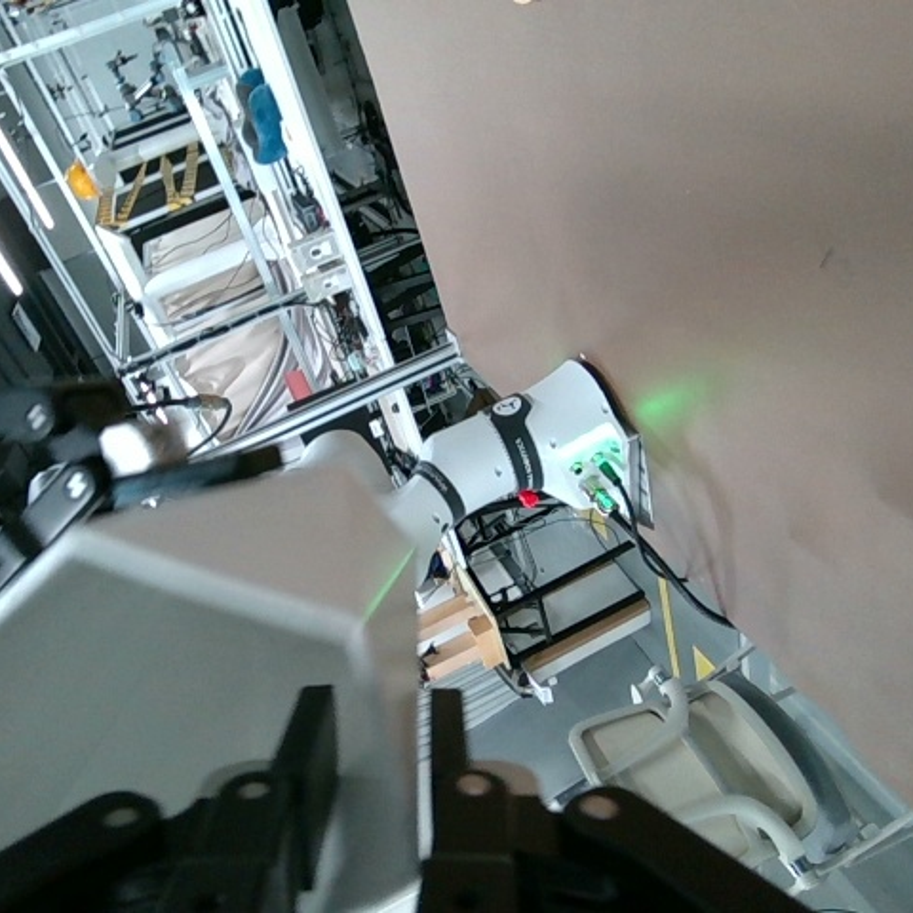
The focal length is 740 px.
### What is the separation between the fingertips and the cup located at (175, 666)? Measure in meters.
Something like 0.048 meters.

